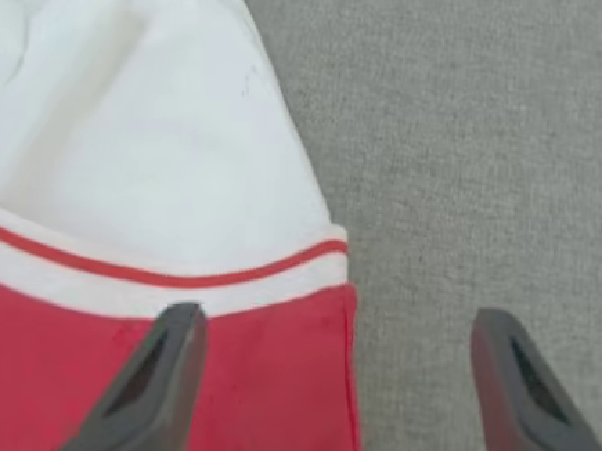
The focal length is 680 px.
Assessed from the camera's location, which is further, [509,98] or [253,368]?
[509,98]

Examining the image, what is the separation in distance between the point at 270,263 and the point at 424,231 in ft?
0.16

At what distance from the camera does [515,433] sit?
0.08 meters

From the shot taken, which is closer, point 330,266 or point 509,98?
point 330,266

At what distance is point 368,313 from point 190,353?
4.12 inches

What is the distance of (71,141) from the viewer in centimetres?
20.9

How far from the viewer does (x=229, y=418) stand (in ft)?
0.56

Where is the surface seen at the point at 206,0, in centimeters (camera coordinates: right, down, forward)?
(-3.1, -7.6, 23.1)

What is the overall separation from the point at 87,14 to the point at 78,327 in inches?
3.95

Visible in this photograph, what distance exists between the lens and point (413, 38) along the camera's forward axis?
233mm

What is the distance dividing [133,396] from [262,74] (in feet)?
0.49

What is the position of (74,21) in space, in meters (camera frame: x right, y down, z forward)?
(-0.071, -0.064, 0.218)

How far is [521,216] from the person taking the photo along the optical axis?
0.679ft

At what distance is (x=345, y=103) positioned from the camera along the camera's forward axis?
0.725 feet

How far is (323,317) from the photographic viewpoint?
183 mm

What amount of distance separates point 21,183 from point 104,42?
0.05 m

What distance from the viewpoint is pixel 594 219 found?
20.8 centimetres

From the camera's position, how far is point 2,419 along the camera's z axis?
173mm

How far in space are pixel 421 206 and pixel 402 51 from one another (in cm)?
5.8

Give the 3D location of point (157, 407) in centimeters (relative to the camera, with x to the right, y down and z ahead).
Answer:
(-1.8, 2.2, 8.5)
